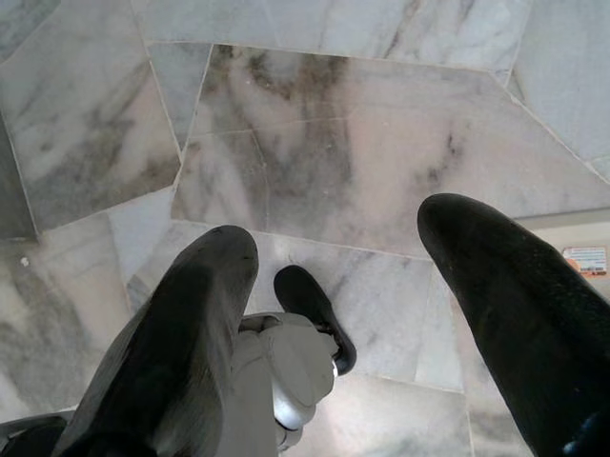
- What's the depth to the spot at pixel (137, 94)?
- 26.5 inches
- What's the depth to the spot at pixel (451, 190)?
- 24.1 inches
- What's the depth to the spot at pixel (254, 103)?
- 25.6 inches
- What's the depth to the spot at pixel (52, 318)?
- 27.1 inches
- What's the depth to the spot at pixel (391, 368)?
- 24.4 inches
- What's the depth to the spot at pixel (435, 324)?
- 24.1 inches
